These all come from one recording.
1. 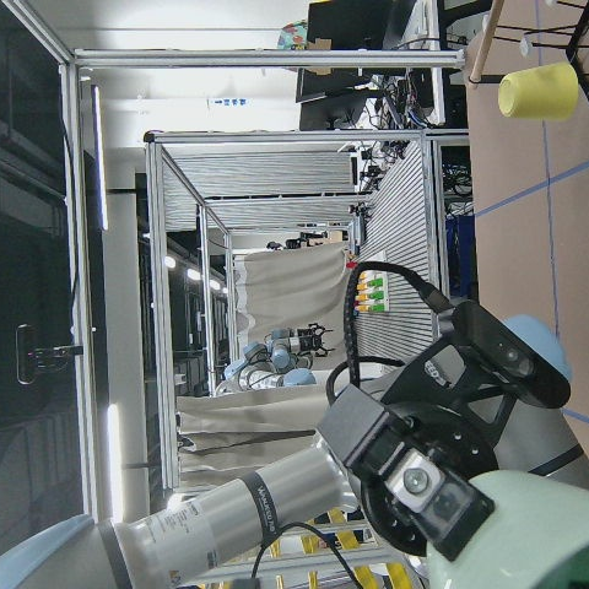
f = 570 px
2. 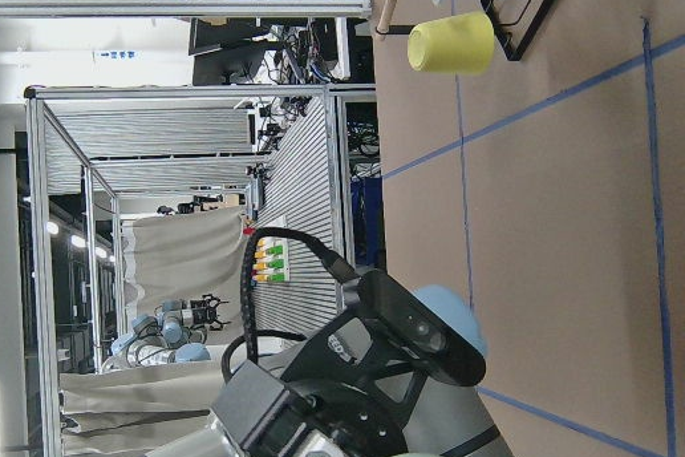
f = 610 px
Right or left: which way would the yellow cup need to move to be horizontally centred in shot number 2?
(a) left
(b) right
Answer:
(a) left
